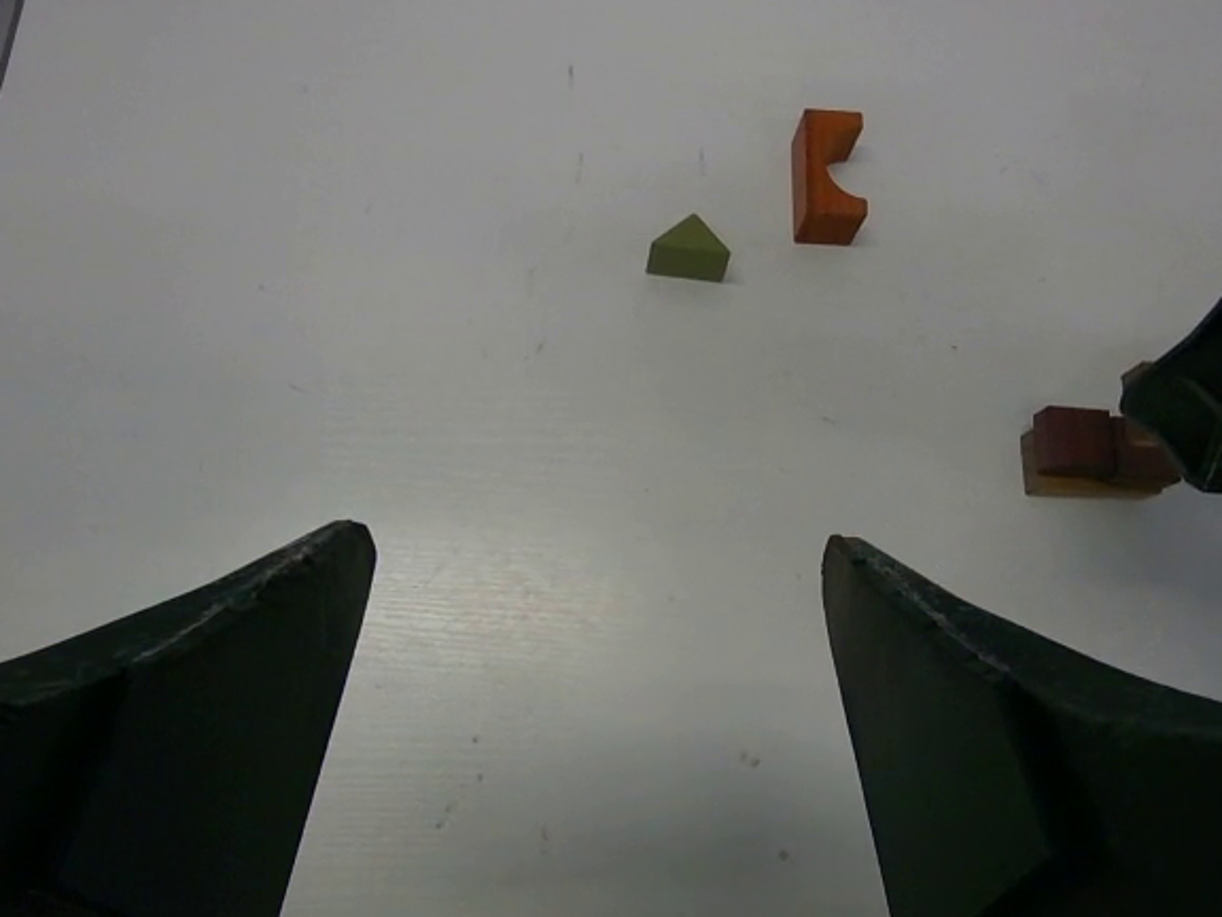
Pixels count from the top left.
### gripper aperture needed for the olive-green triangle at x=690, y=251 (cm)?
About 4 centimeters.

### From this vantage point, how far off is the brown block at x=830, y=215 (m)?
About 0.40 meters.

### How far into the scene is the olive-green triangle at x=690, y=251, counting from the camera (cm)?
About 39 centimeters.

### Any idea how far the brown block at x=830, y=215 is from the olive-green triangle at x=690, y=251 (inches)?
About 3 inches.

